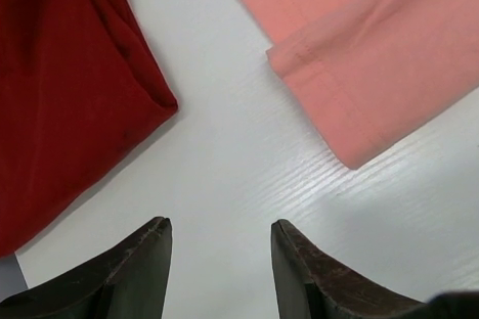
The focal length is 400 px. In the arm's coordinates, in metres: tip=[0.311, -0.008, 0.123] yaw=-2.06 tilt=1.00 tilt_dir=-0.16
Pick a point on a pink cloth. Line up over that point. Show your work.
Pink cloth: at (388, 23)
Where the gripper would land: (303, 212)
Offset right in the image ≈ 0.053 m
Offset up in the image ≈ 0.104 m
Image right, in the arm's axes = (cos(yaw), sin(yaw)) = (cos(-2.06), sin(-2.06)) = (-0.470, -0.883)
Image up, in the arm's axes = (-sin(yaw), cos(yaw)) = (0.883, -0.470)
Move = offset right · image right + offset up · image up = 0.053 · (-0.470, -0.883) + 0.104 · (0.883, -0.470) = (0.067, -0.096) m
New position = tip + move = (0.311, -0.008) + (0.067, -0.096) = (0.378, -0.104) m
Distance to move = √(0.067² + (-0.096)²) = 0.117 m
Already lined up (within 0.02 m)? 0.117 ≥ 0.02, so no
